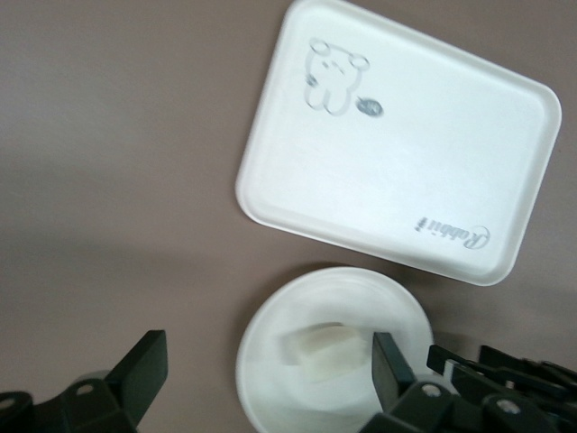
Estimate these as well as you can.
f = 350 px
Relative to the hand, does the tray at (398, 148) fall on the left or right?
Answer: Right.
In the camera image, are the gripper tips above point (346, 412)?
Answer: Yes.
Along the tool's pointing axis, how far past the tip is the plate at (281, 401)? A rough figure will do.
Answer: Approximately 0.18 meters.
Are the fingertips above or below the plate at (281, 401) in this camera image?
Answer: Above.
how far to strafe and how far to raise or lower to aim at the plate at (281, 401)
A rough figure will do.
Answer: 0.00 meters right, then 0.14 meters down.
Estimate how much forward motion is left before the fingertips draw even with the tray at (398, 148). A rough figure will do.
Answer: Approximately 0.20 meters.
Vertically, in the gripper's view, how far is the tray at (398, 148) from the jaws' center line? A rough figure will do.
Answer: 0.12 meters up.
